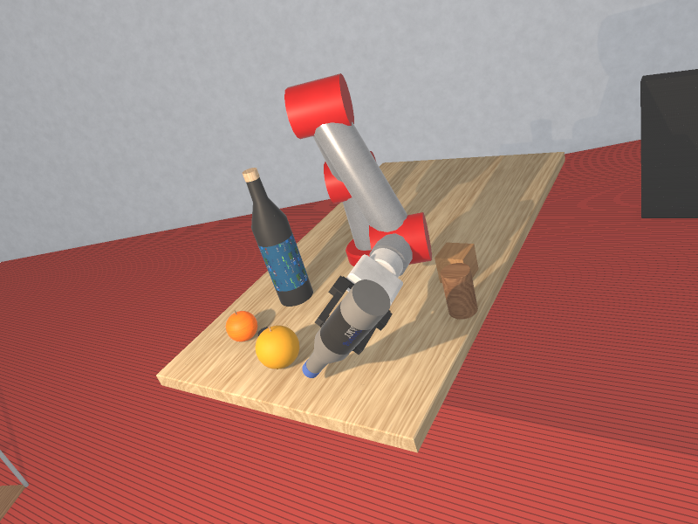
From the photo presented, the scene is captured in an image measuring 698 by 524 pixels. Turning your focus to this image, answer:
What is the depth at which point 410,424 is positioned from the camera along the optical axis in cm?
79.6

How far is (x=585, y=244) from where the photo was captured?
2.534m

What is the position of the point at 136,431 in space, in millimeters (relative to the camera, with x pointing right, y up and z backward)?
(-877, -701, -2239)

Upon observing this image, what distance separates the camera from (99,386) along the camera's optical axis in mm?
2603

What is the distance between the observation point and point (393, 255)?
3.141ft

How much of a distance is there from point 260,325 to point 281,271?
0.123 metres

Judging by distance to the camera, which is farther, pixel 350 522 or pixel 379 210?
pixel 350 522

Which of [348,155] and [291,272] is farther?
[291,272]

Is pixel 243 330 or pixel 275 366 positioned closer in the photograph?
pixel 275 366

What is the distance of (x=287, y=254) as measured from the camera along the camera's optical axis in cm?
111.3

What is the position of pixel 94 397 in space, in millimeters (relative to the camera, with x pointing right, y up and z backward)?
(-1187, -633, -2531)

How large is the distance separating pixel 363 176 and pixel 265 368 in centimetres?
39.5

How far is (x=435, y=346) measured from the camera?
36.63 inches

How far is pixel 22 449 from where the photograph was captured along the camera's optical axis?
234.2 centimetres

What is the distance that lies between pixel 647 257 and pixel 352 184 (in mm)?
1856

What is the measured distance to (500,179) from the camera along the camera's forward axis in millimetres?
1439

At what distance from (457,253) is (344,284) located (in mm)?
276
